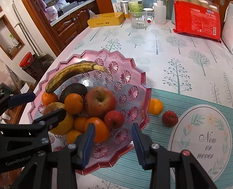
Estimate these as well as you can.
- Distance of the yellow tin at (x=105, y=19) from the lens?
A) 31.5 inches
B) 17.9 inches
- B
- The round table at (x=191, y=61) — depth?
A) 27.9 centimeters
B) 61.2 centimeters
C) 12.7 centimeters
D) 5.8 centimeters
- A
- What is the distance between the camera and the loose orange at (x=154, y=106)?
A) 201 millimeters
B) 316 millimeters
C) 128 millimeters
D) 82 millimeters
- A
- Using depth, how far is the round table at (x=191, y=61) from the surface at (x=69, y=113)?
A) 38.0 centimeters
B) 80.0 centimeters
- A
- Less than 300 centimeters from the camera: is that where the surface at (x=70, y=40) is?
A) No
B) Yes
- B
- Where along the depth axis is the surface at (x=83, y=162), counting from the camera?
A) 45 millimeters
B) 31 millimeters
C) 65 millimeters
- C
